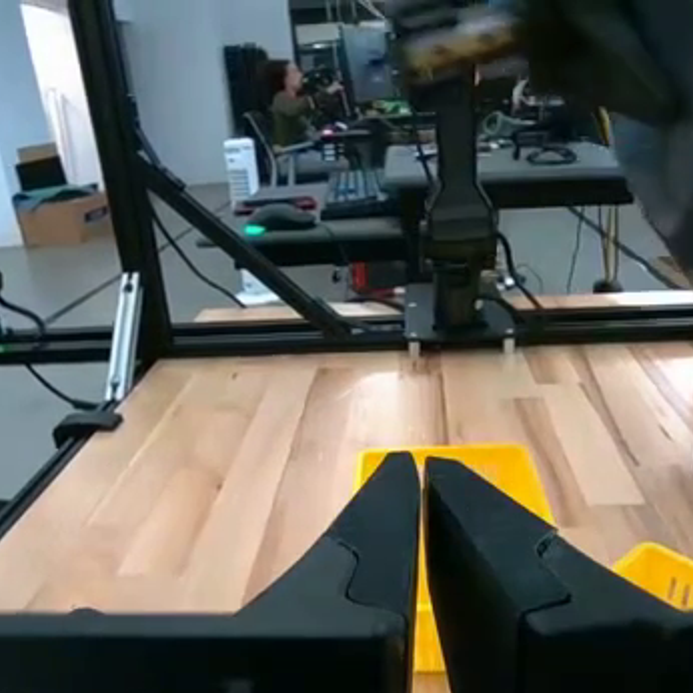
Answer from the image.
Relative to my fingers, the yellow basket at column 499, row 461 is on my right.
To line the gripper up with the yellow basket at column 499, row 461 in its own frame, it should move 9.5 cm to the right and 19.9 cm down.
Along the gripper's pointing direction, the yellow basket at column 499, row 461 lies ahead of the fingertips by 36.4 cm.
